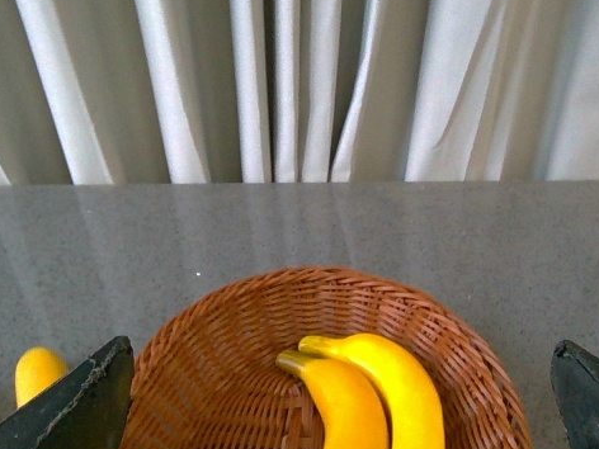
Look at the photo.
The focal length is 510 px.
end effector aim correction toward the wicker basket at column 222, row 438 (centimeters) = left by 6.0; down by 21.3
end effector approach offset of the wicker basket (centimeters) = 14.8
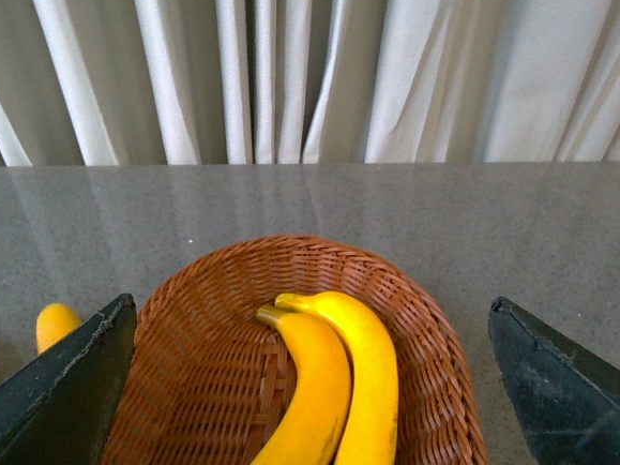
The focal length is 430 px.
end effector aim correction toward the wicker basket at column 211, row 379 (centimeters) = left by 6.0; down by 21.3
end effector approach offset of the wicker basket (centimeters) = 14.8
